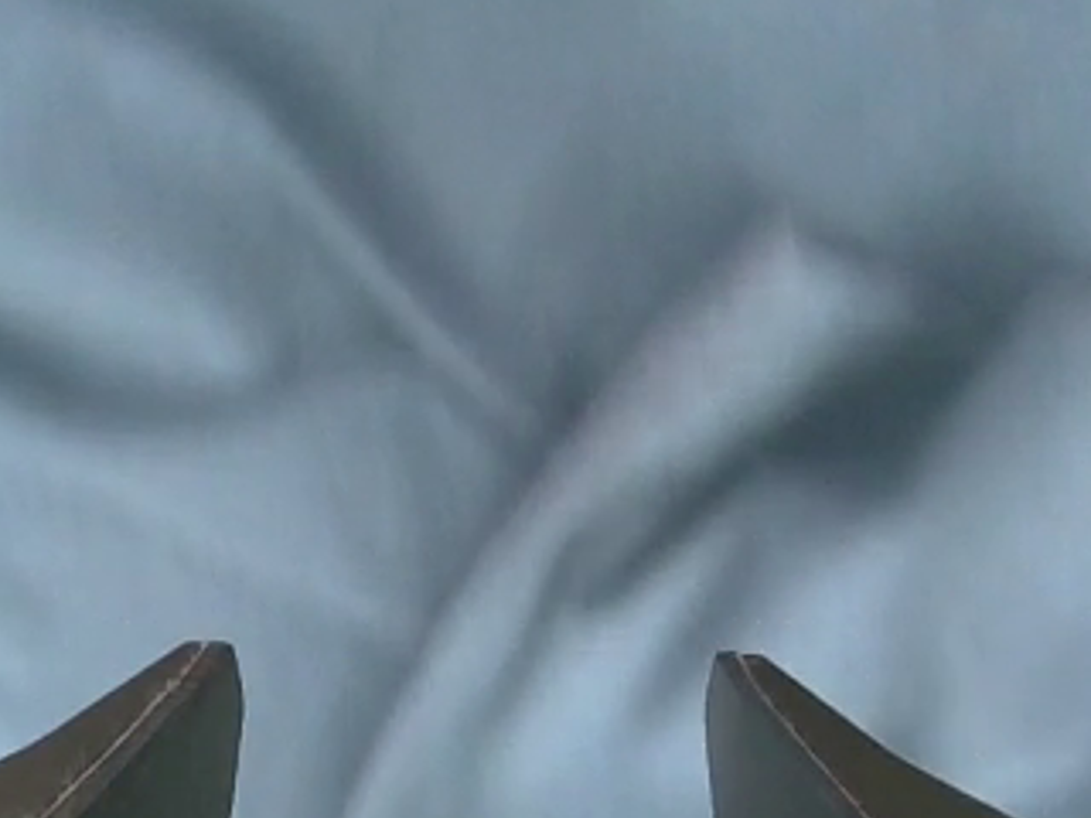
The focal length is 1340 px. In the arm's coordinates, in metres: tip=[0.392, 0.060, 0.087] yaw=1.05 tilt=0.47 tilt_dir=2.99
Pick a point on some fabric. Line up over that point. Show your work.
Fabric: pixel (489, 223)
Spot straight below the gripper: (554, 439)
Gap right in the image ≈ -0.010 m
Gap up in the image ≈ 0.034 m
Image right, in the arm's axes = (cos(yaw), sin(yaw)) = (cos(1.05), sin(1.05)) = (0.498, 0.867)
Image up, in the arm's axes = (-sin(yaw), cos(yaw)) = (-0.867, 0.498)
Move = gap right × image right + gap up × image up = -0.010 × (0.498, 0.867) + 0.034 × (-0.867, 0.498) = (-0.034, 0.008) m
New position = tip + move = (0.392, 0.060) + (-0.034, 0.008) = (0.358, 0.068) m
Length of the move = √((-0.034)² + 0.008²) = 0.035 m
Lined up before moving (within 0.02 m)? 0.035 ≥ 0.02, so no
